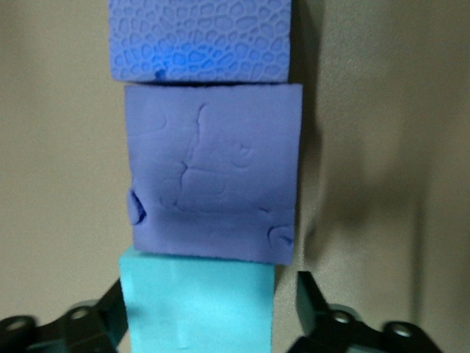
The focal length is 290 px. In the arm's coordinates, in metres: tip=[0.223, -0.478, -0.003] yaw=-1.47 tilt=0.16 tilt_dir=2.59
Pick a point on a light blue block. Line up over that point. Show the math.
Light blue block: pixel (198, 305)
Where the gripper would land: (221, 281)
Offset right in the image ≈ 0.000 m
Offset up in the image ≈ 0.024 m (as if seen from straight overhead; perspective puts the point's pixel below the landing spot)
Image right, in the arm's axes = (cos(yaw), sin(yaw)) = (cos(-1.47), sin(-1.47)) = (0.101, -0.995)
Image up, in the arm's axes = (-sin(yaw), cos(yaw)) = (0.995, 0.101)
Move = offset right * image right + offset up * image up = 0.000 * (0.101, -0.995) + 0.024 * (0.995, 0.101) = (0.024, 0.002) m
New position = tip + move = (0.223, -0.478) + (0.024, 0.002) = (0.247, -0.476) m
Distance to move = sqrt(0.024^2 + 0.002^2) = 0.024 m
Lined up already (within 0.02 m)? 0.024 >= 0.02, so no
